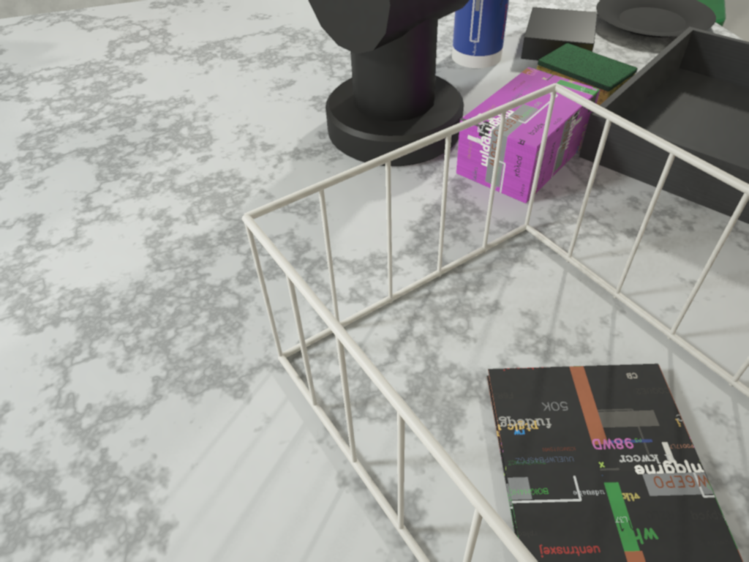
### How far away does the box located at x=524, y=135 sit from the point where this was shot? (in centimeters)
50.1

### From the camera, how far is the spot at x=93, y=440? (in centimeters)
38.1

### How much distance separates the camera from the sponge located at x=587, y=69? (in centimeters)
64.8

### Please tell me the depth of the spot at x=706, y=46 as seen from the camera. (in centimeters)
65.9

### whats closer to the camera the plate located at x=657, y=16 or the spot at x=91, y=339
spot at x=91, y=339

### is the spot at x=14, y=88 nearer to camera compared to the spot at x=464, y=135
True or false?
False.

